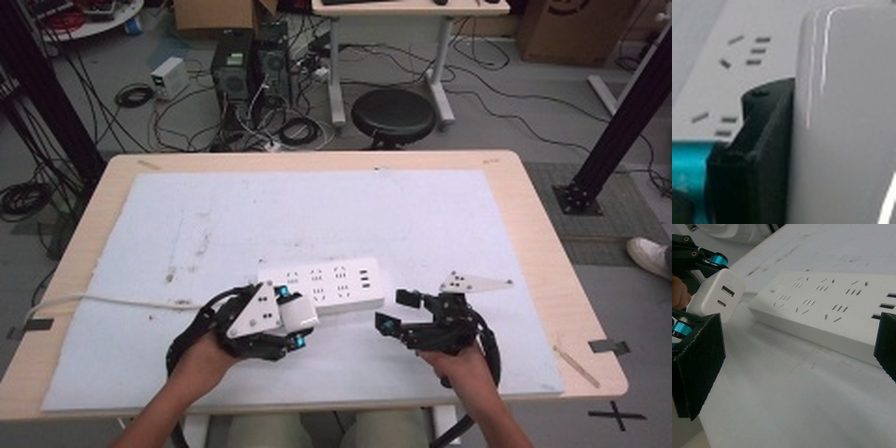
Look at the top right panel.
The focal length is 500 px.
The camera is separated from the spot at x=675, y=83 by 0.280 m.
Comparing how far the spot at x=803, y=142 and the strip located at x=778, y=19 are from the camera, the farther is the strip located at x=778, y=19.
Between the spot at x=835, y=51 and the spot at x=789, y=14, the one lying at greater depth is the spot at x=789, y=14.
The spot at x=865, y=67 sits 0.081 m from the camera.
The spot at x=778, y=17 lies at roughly 0.230 m from the camera.
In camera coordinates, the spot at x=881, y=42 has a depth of 0.083 m.
